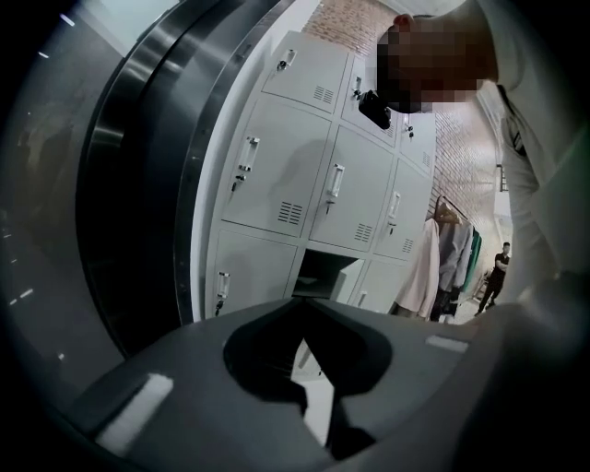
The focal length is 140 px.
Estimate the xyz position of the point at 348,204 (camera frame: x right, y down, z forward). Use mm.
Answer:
(189, -110, 468)

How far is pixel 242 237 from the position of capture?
0.41 meters

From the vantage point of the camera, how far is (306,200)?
0.43 m

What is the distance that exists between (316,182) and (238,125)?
30.8 centimetres

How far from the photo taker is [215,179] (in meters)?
0.36

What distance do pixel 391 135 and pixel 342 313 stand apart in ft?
2.38

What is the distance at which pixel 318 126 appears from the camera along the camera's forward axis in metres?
0.40

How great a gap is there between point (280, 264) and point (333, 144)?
45.1 cm

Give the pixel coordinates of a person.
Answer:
(498, 272)

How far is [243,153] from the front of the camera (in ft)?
1.20

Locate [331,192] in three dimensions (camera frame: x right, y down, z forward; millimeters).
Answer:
(120, -144, 446)

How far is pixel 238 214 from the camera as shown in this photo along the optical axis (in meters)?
0.40

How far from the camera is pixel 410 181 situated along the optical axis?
515 millimetres

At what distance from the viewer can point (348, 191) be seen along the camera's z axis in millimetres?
461

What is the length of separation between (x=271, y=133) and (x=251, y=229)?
31.0cm
